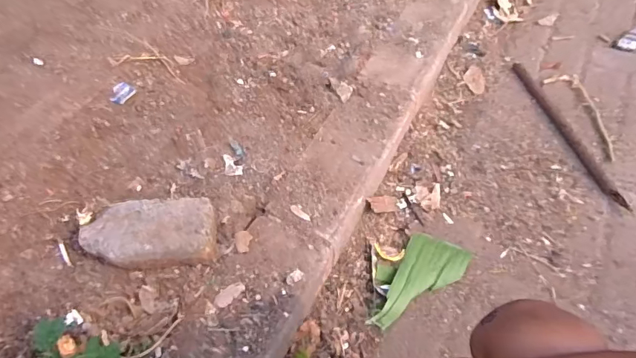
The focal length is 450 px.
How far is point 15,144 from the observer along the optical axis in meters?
0.898

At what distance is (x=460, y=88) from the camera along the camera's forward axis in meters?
1.149

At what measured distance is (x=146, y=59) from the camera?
1.041 metres

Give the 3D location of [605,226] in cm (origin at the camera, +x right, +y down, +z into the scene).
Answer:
(58.3, 9.7, 90.2)

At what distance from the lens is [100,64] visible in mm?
1036

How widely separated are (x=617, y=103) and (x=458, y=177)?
0.482 meters

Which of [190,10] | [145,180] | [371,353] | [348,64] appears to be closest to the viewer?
[371,353]

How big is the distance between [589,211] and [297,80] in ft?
2.235

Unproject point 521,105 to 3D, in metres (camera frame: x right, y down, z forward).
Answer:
(0.504, -0.182, 1.105)

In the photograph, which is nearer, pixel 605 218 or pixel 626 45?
pixel 605 218

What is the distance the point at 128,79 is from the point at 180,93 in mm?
125

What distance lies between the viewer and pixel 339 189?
824 millimetres

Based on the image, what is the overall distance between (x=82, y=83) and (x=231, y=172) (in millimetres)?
439

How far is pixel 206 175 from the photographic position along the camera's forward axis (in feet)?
2.771

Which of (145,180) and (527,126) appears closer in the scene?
(145,180)

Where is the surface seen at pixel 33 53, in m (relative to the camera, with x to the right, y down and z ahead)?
(-0.669, -0.296, 1.049)

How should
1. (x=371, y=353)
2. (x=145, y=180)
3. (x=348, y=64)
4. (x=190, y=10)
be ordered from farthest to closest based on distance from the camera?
(x=190, y=10) → (x=348, y=64) → (x=145, y=180) → (x=371, y=353)

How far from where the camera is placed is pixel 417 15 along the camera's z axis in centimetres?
116.0

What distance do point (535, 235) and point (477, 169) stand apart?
7.18 inches

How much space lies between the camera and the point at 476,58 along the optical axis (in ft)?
3.943

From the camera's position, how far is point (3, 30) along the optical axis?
1079mm

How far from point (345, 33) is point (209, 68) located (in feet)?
1.138

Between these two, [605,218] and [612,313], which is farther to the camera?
[605,218]
